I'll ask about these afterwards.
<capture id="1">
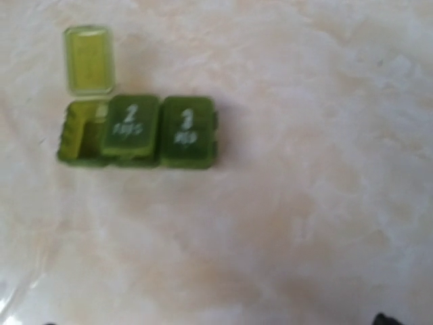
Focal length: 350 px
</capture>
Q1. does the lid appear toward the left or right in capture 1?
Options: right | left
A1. left

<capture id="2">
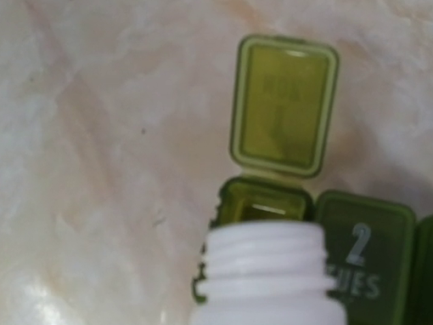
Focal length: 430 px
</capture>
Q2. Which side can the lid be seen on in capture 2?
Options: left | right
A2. right

